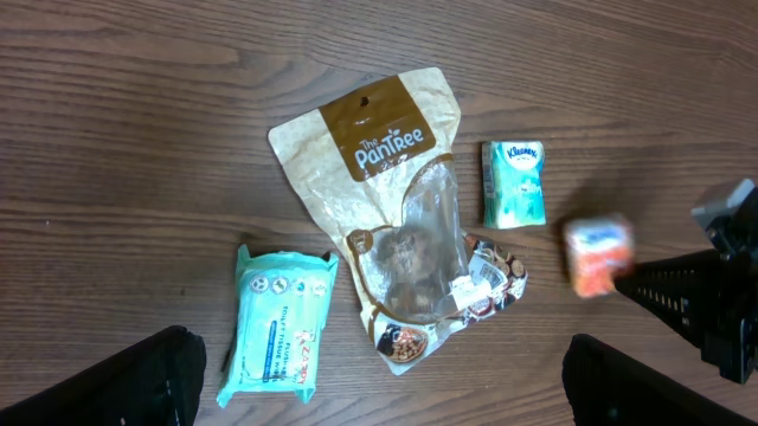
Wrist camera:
Is the packet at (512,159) narrow enough for a parallel gripper with a 5.9 cm stroke? Write 1 for yes and 0 for no. -> 1
What should the robot do to move the teal wipes pack at (286,279) to where the tan PanTree snack bag at (361,149) is? Give the distances along the camera's left/right, up/down and forward/back. -> 5.8 cm right, 9.8 cm up, 0.8 cm back.
For the packet at (512,159) to reach the location of the tan PanTree snack bag at (361,149), what distances along the camera's left/right, up/down and forward/back are needed? -> 12.4 cm left, 0.1 cm up, 3.8 cm back.
